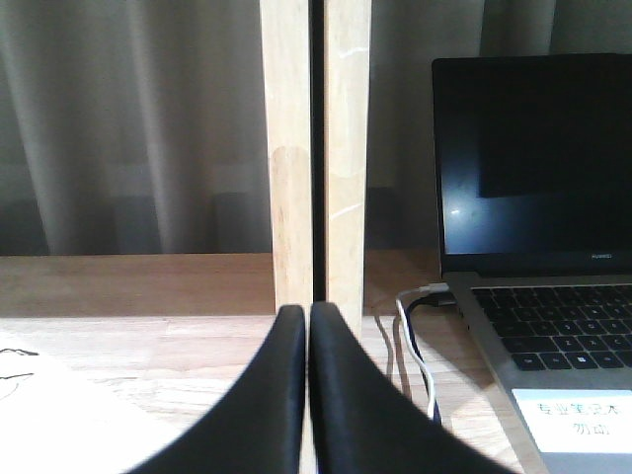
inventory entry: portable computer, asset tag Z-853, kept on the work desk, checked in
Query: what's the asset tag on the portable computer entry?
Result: the asset tag is Z-853.
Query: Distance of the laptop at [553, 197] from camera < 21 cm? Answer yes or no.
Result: no
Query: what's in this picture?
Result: an open laptop with a note stuck on it sits on a wooden surface, with two pale upright posts beside it, a curtain behind and dark gripper fingers reaching in from below.
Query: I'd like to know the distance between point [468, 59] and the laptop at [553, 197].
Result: 15.6 cm
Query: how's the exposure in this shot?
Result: it's uneven, with the lower left blown out to white while the background stays fairly dim.
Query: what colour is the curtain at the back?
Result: dark grey
